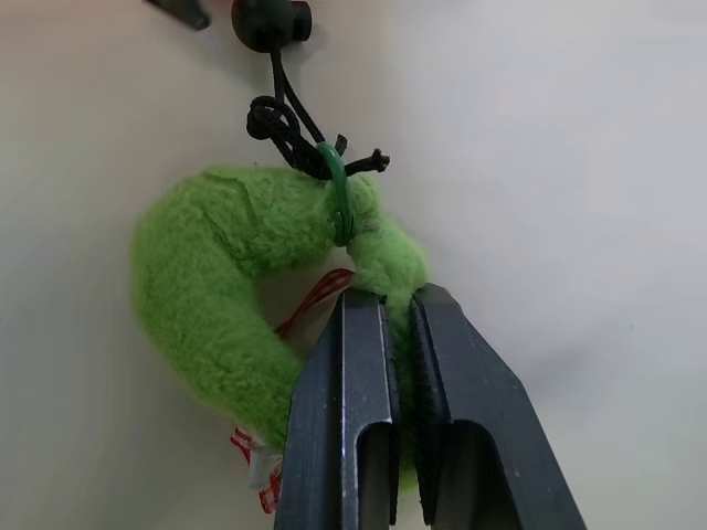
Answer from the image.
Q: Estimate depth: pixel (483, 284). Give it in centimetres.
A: 11.0 centimeters
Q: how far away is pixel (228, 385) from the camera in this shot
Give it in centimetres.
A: 7.9 centimeters
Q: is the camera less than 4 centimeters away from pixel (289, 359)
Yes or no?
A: no
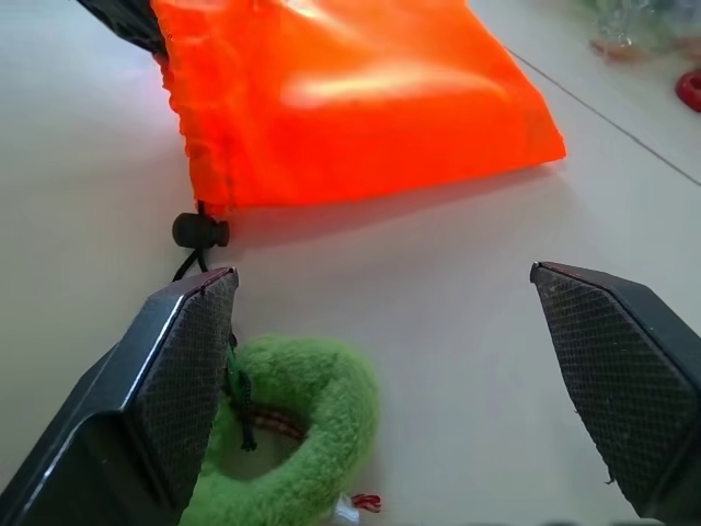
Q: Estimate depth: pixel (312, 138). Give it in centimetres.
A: 18.3 centimeters
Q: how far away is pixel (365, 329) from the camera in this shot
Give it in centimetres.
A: 16.5 centimeters
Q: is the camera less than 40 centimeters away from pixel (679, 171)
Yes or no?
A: yes
